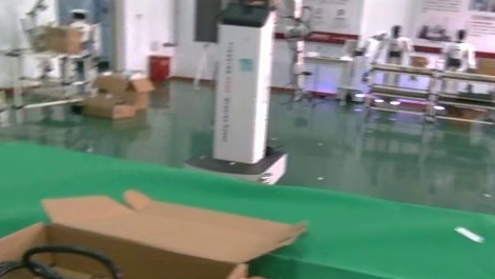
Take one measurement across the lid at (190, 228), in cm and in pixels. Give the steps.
Actual span ≈ 31.9 cm
Edge pixels: (44, 201), (281, 246)
Span in the image = √((281 - 44)² + (246 - 201)²) = 241 px
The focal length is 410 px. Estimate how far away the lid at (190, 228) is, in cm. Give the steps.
Depth = focal length × actual span / span in the image = 410 × 31.9 / 241 = 54.3 cm
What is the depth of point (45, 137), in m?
3.69
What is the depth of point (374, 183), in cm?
320.5
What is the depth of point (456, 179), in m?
3.47
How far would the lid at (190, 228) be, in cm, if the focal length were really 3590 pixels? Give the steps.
Depth = focal length × actual span / span in the image = 3590 × 31.9 / 241 = 475.2 cm
